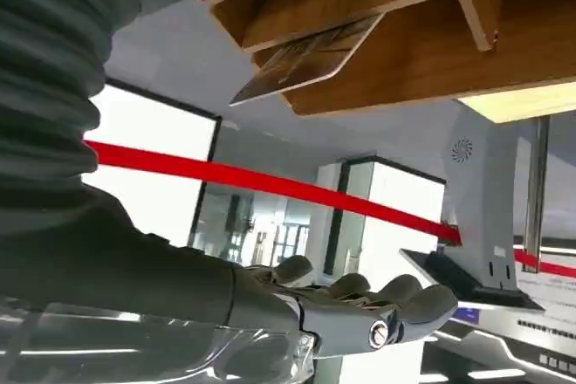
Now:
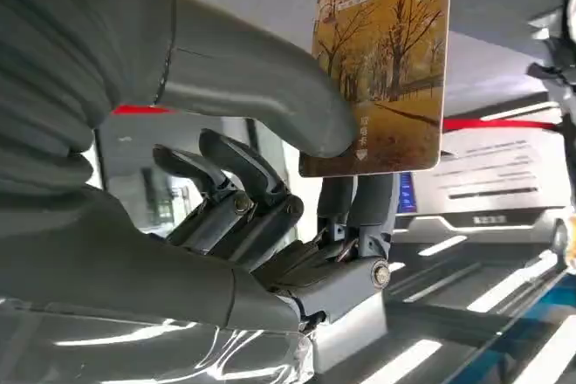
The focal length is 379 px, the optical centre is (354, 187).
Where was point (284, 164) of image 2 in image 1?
[359, 240]
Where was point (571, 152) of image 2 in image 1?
out of view
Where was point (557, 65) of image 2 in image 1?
out of view
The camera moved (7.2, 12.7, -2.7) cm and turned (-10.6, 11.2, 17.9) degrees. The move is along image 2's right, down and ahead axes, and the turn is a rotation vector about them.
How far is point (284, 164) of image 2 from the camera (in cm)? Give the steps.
In image 1: (359, 240)
Lens distortion: small
Corrected for the turn = (359, 240) rotated by (10.6, -11.2, -17.9) degrees = (291, 178)
Parallax in y = 178 - 164 = 14 px
Pixels from centre = 178 - 187 = -9 px
Depth = (focal length × move down - pixels from centre × move ahead) / parallax = (379 × 12.7 - (-9) × (-2.7)) / 14 = (4813.3 - 24.3) / 14 = 4789 / 14 = 342.1 cm
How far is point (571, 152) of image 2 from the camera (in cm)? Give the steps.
In image 1: out of view, so can't triangulate
Estimated depth ≈ 163.9 cm
